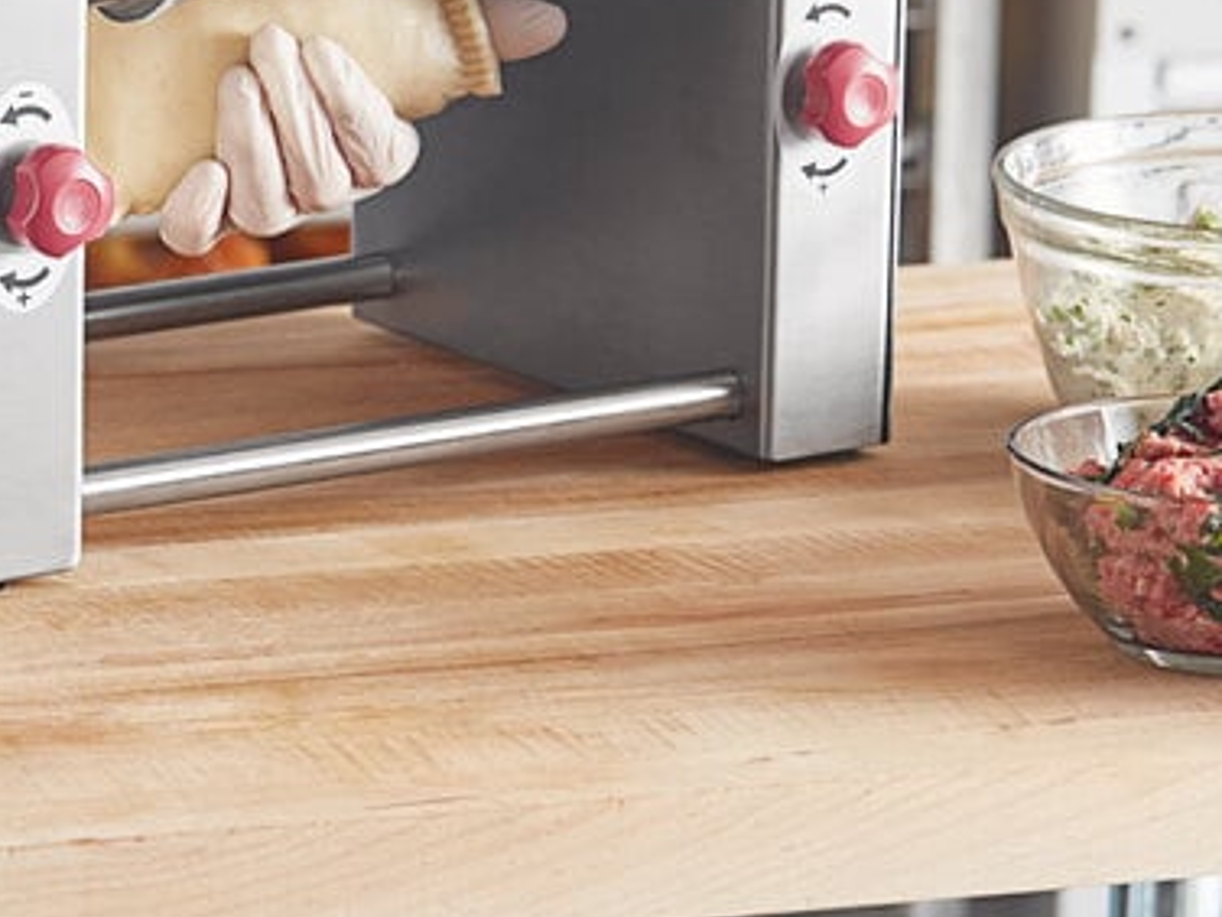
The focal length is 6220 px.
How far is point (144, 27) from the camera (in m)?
2.405
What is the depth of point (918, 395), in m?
2.586
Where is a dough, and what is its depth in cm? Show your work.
Pixel: (219, 30)
Opposite edges: (86, 108), (482, 8)
Apparent size = sqrt((482 - 86)^2 + (108 - 8)^2) = 408 px
Actual size: about 15.9 cm
Distance from the camera = focal length * actual size / apparent size = 6220 * 15.9 / 408 = 242.4 cm
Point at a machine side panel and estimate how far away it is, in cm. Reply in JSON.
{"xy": [677, 21], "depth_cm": 250.8}
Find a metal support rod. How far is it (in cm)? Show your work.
Pixel: (404, 440)
Opposite edges: (86, 492), (736, 388)
Apparent size = sqrt((736 - 86)^2 + (492 - 388)^2) = 658 px
Actual size: about 25.6 cm
Distance from the camera = focal length * actual size / apparent size = 6220 * 25.6 / 658 = 242.0 cm
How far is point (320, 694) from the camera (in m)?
2.225
